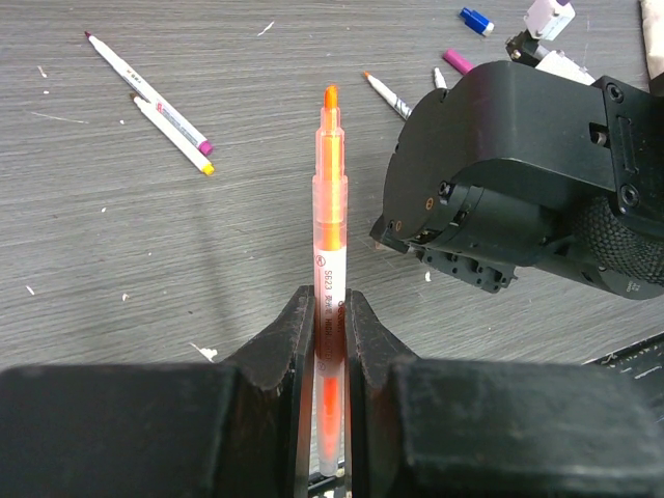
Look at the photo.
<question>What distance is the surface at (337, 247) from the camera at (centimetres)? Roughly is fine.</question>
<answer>12 centimetres.</answer>
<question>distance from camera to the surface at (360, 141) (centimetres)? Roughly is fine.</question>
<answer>37 centimetres.</answer>
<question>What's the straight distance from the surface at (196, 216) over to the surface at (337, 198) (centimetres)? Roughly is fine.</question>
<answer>22 centimetres.</answer>
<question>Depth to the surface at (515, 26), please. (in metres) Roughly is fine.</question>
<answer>0.48 metres.</answer>
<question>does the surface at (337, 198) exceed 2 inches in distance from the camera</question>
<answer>Yes.</answer>
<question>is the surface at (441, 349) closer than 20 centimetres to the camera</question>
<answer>No.</answer>
